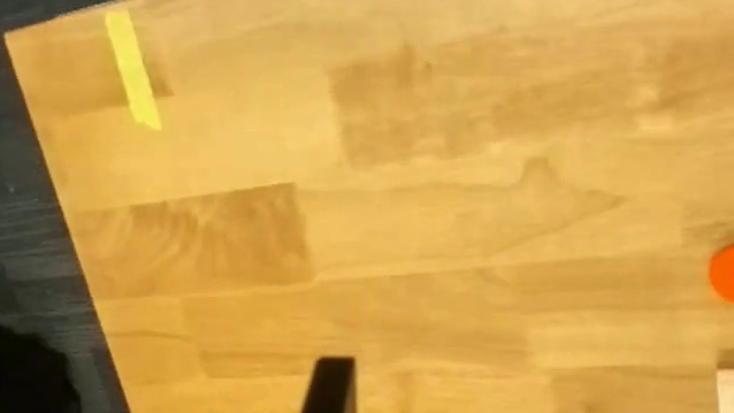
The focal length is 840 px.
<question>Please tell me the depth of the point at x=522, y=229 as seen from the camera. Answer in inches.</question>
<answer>Depth: 22 in.</answer>
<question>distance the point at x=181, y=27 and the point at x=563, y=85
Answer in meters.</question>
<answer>~0.28 m</answer>
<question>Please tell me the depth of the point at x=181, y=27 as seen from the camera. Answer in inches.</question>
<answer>It's roughly 25 in from the lens.</answer>
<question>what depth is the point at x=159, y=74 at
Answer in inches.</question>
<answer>Looks like 26 in.</answer>
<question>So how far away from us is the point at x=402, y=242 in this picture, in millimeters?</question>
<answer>Close to 596 mm.</answer>
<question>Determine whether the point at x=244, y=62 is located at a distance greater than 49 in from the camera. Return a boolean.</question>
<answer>false</answer>
